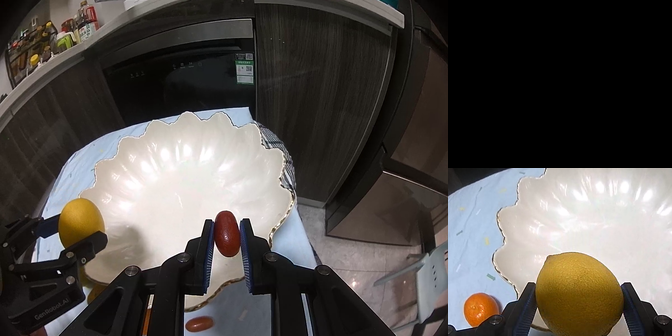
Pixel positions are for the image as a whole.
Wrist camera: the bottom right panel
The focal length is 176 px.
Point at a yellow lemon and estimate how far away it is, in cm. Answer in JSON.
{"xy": [578, 295], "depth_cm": 9.2}
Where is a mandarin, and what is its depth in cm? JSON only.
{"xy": [480, 308], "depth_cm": 16.4}
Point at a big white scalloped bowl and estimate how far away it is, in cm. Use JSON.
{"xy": [609, 218], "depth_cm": 25.8}
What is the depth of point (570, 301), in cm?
9.2
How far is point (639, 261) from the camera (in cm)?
21.6
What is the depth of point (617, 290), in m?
0.101
